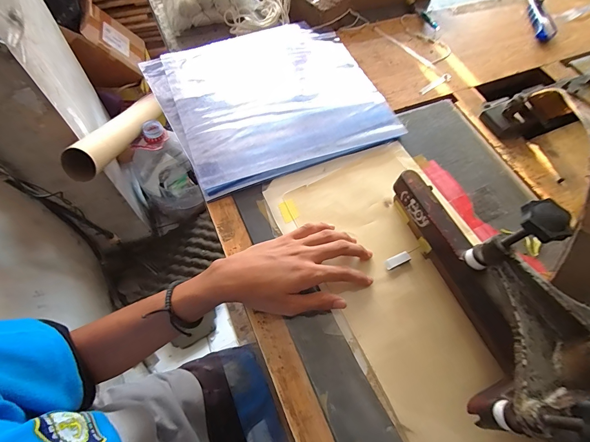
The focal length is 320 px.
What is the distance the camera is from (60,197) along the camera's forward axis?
750mm

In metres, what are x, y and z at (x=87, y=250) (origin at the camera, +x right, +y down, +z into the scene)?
(-0.751, 0.107, 1.152)

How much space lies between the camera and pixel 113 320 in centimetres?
37.2

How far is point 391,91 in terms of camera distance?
547 mm

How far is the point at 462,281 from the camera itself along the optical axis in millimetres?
367

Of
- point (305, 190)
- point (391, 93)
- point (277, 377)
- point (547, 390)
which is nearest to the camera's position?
point (547, 390)

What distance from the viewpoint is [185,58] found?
53.1 centimetres

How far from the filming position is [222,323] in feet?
3.858

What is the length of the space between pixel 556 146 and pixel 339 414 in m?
0.529

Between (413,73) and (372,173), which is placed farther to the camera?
(413,73)

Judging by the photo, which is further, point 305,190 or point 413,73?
point 413,73

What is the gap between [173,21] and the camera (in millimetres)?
579

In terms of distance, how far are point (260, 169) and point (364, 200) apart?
0.146m

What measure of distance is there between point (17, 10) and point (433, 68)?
0.857 meters

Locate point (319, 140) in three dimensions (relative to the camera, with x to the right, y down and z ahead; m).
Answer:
(0.035, -0.116, 0.456)

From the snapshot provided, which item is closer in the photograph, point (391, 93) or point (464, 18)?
point (391, 93)

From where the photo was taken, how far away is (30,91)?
2.232 feet

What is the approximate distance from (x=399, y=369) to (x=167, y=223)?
3.971 ft

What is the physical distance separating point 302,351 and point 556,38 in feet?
2.637

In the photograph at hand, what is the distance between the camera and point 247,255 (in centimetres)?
35.4

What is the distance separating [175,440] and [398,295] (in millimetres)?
384

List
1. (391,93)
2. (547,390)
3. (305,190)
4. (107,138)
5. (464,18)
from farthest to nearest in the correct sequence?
(107,138) > (464,18) > (391,93) > (305,190) > (547,390)

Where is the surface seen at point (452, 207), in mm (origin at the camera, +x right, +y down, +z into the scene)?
(215, -18, 435)
